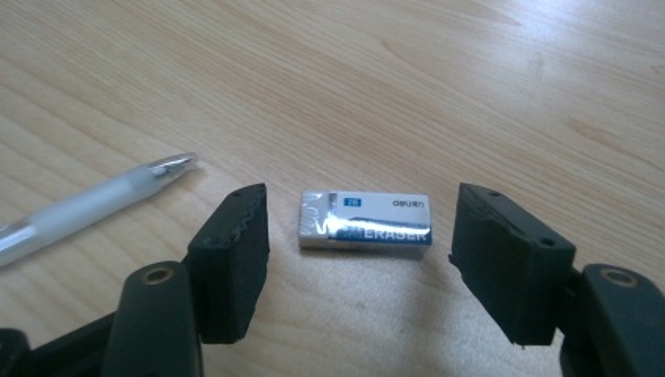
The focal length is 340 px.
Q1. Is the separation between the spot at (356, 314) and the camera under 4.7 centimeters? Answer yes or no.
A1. no

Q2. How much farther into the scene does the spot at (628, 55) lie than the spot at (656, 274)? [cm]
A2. 4.4 centimeters

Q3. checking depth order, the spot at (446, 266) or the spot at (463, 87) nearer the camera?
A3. the spot at (446, 266)

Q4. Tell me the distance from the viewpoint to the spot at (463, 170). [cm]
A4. 13.7 centimeters

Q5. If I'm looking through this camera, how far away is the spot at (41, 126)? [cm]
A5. 13.8 centimeters

